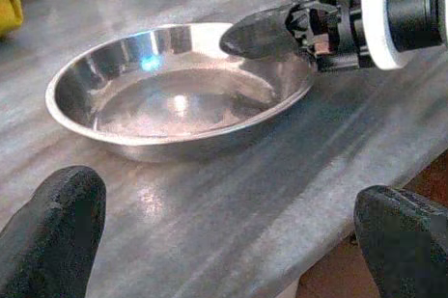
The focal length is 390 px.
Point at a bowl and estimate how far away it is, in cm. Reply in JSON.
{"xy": [156, 94], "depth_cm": 25.8}
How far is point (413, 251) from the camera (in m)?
0.077
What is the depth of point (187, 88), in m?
0.259
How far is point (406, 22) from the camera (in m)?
0.192
